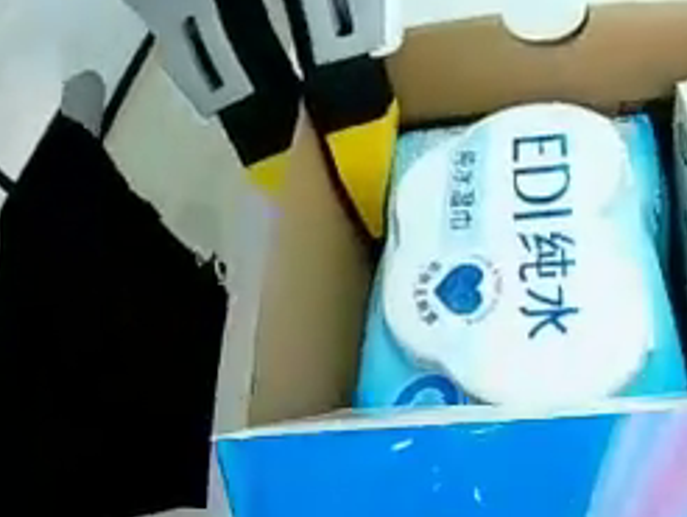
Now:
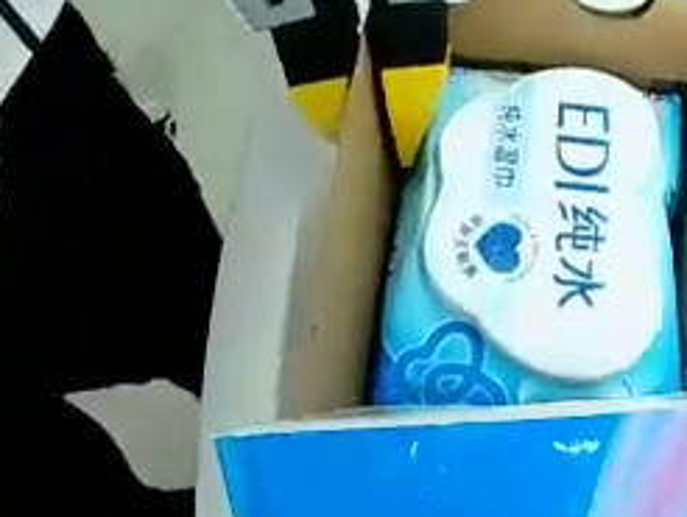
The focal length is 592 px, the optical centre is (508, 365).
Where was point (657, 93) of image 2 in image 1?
[623, 115]
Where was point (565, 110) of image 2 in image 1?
[520, 144]
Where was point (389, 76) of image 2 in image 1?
[334, 140]
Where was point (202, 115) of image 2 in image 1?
[248, 254]
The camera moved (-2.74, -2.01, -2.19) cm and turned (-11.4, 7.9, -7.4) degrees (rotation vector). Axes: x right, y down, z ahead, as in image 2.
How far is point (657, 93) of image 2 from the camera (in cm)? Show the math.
Same point in image 1: (623, 115)
Lens distortion: too large to triangulate
Estimated depth: about 20.8 cm
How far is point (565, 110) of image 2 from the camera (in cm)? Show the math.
Same point in image 1: (520, 144)
Lens distortion: too large to triangulate
Estimated depth: about 18.7 cm
